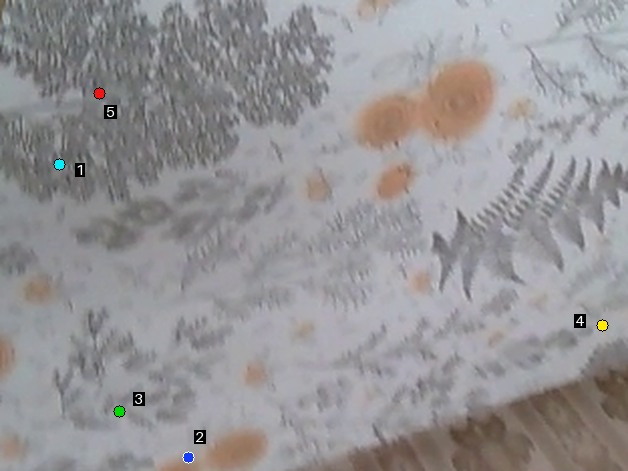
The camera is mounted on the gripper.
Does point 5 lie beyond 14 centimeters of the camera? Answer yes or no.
yes

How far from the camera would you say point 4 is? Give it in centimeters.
58.5 centimeters

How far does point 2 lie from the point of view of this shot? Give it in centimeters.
50.3 centimeters

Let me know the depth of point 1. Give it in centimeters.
36.5 centimeters

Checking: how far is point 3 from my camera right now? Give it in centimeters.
46.0 centimeters

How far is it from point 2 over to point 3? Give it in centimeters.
6.6 centimeters

